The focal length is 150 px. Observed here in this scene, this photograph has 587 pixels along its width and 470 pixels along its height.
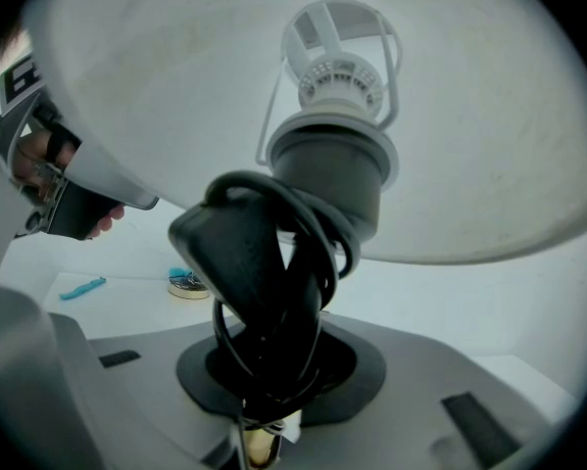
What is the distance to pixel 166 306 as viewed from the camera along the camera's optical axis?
1.012 feet

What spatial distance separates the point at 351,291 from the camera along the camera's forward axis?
0.423 metres

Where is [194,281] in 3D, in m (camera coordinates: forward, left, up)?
(0.437, 0.323, -0.154)

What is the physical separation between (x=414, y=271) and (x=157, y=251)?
821mm

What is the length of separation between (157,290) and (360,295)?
0.610 metres

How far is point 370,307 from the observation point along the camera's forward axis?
1.298ft

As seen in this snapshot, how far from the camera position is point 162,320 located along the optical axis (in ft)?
0.822

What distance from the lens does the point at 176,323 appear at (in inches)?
10.29

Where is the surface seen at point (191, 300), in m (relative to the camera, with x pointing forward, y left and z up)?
(0.380, 0.299, -0.197)

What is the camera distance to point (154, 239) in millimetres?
422

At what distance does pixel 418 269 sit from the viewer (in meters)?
0.364

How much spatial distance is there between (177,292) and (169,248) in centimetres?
19.5

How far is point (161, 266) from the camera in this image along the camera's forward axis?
1.452 feet

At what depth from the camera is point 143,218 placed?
0.385 metres

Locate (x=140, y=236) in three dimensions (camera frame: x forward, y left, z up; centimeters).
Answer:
(37.7, 50.9, -0.6)
